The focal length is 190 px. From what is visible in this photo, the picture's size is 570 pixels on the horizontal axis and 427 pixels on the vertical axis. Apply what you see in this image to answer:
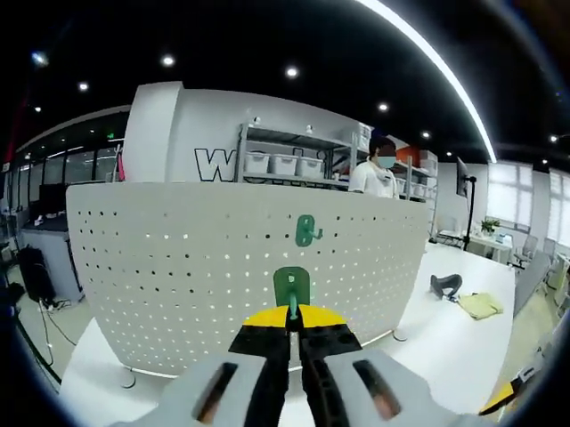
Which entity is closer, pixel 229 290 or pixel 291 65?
pixel 229 290

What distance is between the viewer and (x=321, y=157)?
9.728ft

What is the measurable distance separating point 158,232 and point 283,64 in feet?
9.203

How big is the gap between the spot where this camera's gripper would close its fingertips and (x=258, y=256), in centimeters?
11.8

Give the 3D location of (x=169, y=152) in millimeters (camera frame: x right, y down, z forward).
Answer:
(-1650, -905, 2095)

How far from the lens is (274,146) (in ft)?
8.649

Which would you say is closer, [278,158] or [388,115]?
[278,158]

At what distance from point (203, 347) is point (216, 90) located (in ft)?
9.929

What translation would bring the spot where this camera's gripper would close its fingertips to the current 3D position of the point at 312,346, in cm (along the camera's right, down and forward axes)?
(1.2, 0.1, -6.2)

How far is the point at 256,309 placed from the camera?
24.9cm

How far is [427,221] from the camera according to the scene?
36.7 centimetres

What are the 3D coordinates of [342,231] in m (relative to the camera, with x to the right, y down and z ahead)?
(0.079, 0.020, 0.275)

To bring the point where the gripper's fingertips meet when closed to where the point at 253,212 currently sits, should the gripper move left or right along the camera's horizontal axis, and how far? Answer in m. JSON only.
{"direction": "left", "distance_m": 0.041}

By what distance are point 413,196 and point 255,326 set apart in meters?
4.042

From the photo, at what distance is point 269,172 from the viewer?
221.9 cm

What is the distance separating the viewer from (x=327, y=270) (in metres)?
0.278

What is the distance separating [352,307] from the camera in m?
0.320

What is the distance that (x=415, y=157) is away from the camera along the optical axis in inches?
149.17

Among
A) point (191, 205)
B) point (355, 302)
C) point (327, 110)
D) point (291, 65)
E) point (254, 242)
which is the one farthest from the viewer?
point (327, 110)

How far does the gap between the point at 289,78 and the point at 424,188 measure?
3.459 metres

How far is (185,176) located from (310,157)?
1915 mm

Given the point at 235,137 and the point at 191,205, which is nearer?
the point at 191,205

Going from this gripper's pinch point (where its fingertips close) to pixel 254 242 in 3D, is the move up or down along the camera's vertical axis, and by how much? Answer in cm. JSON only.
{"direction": "up", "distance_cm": 2.0}

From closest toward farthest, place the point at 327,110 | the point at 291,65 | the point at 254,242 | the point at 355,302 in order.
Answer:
the point at 254,242
the point at 355,302
the point at 291,65
the point at 327,110

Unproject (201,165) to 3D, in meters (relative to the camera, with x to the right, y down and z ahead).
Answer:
(-1.206, -0.720, 2.316)

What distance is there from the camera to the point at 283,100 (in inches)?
102.11

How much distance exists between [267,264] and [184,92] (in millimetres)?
3016
